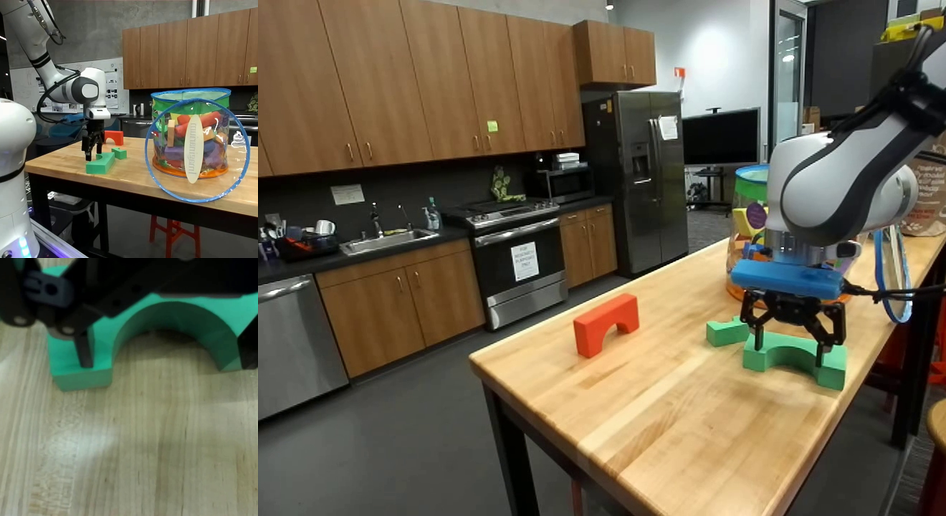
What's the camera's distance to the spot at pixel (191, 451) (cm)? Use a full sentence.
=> The spot at pixel (191, 451) lies at roughly 17.7 centimeters from the camera.
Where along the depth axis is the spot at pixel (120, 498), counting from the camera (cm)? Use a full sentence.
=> From the viewpoint of this photo, the spot at pixel (120, 498) is 16.8 centimeters away.
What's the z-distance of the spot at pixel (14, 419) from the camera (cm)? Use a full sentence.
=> The spot at pixel (14, 419) appears at a camera distance of 17.9 centimeters.
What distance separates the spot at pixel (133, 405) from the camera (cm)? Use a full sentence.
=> In camera coordinates, the spot at pixel (133, 405) has a depth of 18.4 centimeters.
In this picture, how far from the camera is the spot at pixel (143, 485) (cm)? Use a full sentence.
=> Looking through the camera, the spot at pixel (143, 485) is about 17.1 centimeters away.
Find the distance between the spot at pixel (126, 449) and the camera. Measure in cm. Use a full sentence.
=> In camera coordinates, the spot at pixel (126, 449) has a depth of 17.6 centimeters.
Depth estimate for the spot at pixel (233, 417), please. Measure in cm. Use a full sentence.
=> The depth of the spot at pixel (233, 417) is 18.4 centimeters.
